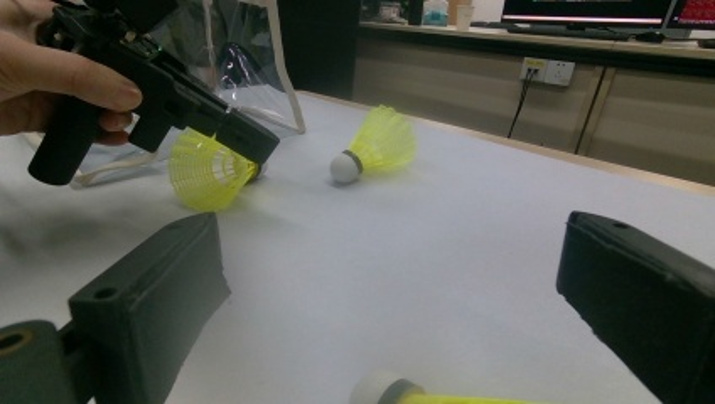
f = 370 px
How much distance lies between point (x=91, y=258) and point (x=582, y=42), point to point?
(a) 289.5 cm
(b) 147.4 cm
(b) 147.4 cm
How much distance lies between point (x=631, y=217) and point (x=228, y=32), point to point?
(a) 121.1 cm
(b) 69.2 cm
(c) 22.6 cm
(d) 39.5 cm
(d) 39.5 cm
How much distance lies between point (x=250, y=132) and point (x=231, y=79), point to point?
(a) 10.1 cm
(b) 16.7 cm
(b) 16.7 cm
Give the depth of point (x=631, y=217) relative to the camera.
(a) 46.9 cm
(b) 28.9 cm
(b) 28.9 cm
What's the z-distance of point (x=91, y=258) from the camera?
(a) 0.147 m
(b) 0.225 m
(b) 0.225 m
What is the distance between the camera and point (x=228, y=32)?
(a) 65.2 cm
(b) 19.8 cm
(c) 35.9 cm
(c) 35.9 cm
